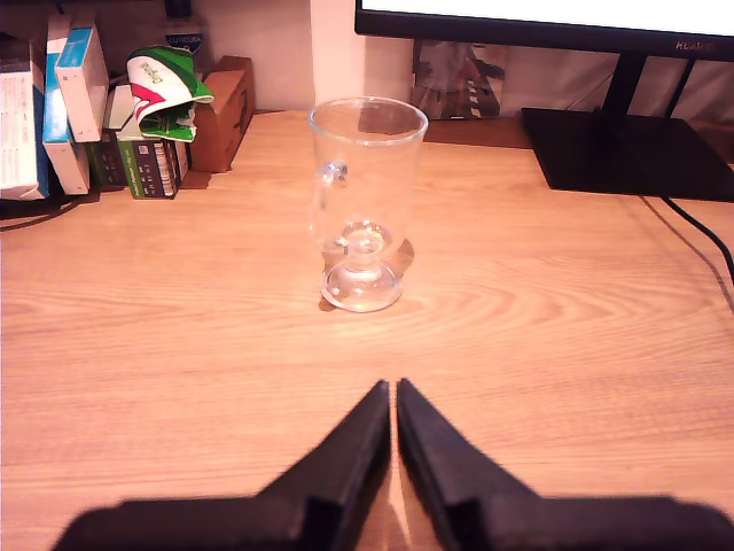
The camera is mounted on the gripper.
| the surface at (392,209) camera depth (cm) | 28.3 |
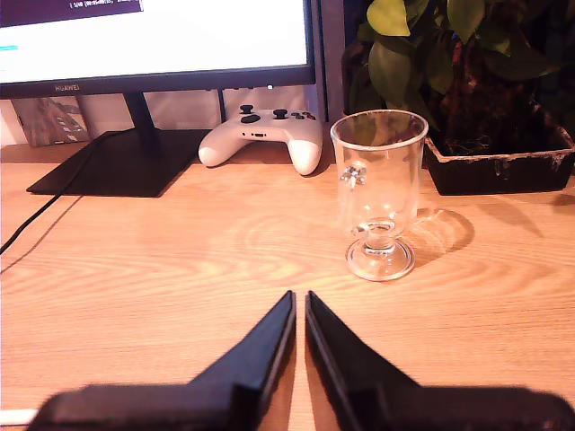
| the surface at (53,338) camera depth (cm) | 30.3 |
